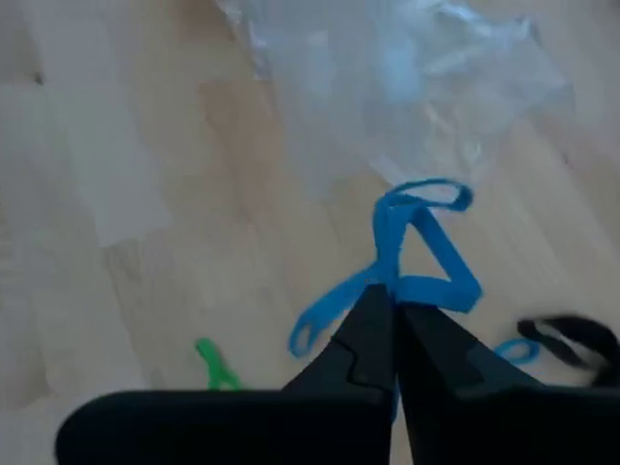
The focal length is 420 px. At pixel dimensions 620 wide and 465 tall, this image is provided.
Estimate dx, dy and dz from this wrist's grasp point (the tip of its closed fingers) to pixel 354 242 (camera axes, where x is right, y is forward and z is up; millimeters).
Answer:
(8, 154, 13)

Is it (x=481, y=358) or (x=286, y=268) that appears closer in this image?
(x=481, y=358)

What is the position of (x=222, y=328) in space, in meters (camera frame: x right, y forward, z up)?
(-0.048, 0.240, -0.054)

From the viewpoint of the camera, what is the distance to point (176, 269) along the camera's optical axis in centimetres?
25.1

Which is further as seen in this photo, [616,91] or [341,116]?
[616,91]

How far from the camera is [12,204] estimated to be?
26.1 centimetres

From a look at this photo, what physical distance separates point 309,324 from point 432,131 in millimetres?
162

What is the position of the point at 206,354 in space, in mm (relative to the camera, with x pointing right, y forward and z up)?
(-56, 233, -66)

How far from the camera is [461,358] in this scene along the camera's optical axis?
0.066 meters

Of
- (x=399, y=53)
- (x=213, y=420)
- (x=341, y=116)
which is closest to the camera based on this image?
(x=213, y=420)

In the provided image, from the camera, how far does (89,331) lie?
0.778 ft

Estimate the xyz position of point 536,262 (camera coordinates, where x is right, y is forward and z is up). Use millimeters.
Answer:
(149, 263, -20)

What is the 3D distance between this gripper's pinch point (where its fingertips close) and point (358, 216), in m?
0.164

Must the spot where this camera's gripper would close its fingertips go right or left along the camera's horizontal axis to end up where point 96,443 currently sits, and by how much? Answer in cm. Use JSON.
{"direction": "left", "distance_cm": 4.0}

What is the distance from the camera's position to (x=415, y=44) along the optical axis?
12.67 inches

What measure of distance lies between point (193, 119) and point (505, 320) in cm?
23.9

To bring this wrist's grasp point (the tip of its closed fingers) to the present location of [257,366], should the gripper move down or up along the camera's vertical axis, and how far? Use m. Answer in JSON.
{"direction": "down", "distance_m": 0.054}

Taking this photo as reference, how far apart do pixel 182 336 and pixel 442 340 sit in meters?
0.193

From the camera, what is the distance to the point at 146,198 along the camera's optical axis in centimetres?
26.6

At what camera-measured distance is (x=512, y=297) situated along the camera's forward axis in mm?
254

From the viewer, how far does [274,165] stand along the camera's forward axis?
27.8 centimetres

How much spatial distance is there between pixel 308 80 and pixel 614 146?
236mm

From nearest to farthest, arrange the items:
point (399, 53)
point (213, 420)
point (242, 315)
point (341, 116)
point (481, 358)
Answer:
point (213, 420) < point (481, 358) < point (242, 315) < point (341, 116) < point (399, 53)

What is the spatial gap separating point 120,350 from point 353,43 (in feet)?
0.858

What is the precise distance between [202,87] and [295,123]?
0.069 m

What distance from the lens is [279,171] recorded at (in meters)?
0.277

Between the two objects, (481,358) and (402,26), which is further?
(402,26)
